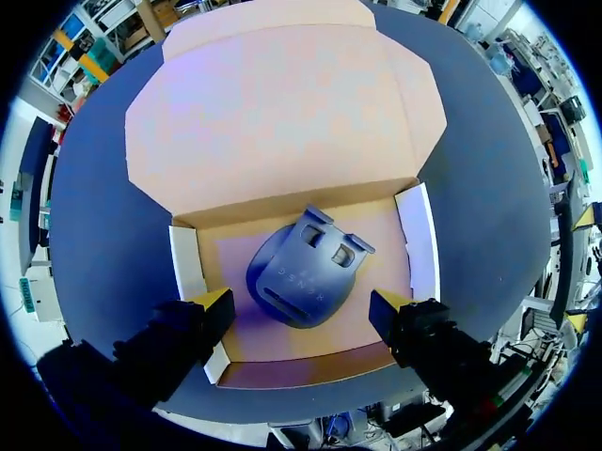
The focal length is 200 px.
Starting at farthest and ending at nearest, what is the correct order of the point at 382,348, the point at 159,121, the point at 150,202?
the point at 150,202 → the point at 382,348 → the point at 159,121

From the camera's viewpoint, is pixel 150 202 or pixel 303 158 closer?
pixel 303 158

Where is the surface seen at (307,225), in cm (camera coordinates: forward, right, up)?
(13.8, 0.3, -0.3)

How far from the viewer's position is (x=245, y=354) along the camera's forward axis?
0.149 m

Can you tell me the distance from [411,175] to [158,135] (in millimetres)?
184

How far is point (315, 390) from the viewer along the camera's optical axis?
0.147 meters

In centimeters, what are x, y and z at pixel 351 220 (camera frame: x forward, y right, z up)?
(16.2, 4.0, 0.0)

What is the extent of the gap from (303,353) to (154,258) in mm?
172

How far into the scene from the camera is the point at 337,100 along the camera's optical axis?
0.361ft

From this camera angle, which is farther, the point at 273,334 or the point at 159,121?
the point at 273,334

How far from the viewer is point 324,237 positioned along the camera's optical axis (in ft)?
0.452

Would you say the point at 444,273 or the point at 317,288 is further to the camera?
the point at 444,273

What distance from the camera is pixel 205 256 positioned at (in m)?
0.158

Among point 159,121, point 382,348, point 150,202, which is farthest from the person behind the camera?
point 150,202

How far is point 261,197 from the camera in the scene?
12.3cm

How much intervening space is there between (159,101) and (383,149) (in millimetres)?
167

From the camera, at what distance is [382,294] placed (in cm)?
9.3

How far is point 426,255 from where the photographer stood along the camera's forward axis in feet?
0.424

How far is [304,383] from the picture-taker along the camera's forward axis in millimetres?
115

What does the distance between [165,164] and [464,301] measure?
1.020 feet

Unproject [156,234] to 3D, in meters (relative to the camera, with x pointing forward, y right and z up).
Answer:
(0.162, -0.148, -0.014)

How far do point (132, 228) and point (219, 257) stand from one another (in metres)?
0.123

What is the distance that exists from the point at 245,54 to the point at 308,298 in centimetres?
18.2
